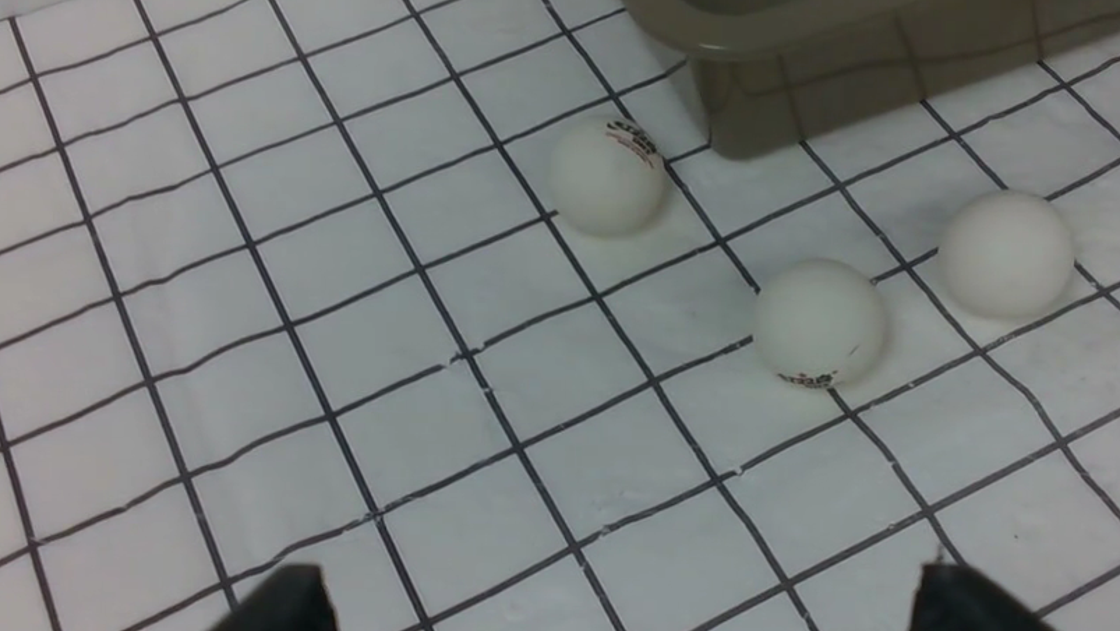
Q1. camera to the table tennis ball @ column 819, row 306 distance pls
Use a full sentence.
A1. The depth of the table tennis ball @ column 819, row 306 is 37.7 centimeters.

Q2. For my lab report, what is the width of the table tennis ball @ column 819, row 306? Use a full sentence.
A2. The real-world width of the table tennis ball @ column 819, row 306 is close to 4.1 centimeters.

